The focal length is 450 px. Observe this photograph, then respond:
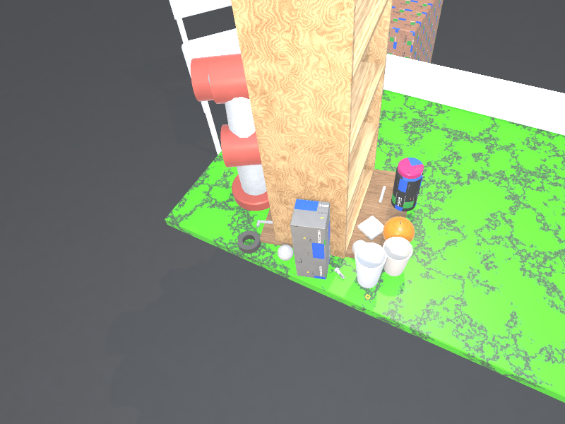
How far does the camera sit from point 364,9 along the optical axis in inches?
31.27

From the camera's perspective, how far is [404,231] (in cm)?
105.4

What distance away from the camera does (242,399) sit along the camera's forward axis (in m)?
1.665

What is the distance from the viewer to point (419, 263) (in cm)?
107.3

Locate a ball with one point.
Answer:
[285,252]

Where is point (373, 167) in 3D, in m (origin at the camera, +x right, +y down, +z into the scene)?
(0.253, -0.124, 1.234)

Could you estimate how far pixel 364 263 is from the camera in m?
1.046

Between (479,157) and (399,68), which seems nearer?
(479,157)

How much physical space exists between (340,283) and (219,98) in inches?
20.13

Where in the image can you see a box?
(311, 238)

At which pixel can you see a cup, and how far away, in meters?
[369,259], 1.037 meters

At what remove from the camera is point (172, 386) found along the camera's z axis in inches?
67.59

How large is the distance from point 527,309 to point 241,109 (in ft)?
2.551

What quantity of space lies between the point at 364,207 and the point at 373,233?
0.092 m

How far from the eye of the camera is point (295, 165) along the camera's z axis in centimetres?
88.6

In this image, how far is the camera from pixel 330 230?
102.1 centimetres

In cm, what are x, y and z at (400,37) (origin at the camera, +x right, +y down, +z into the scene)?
(48.2, -71.2, 181.6)

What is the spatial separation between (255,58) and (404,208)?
0.614 meters

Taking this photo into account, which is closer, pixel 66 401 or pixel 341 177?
pixel 341 177

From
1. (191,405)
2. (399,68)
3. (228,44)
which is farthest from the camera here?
(228,44)
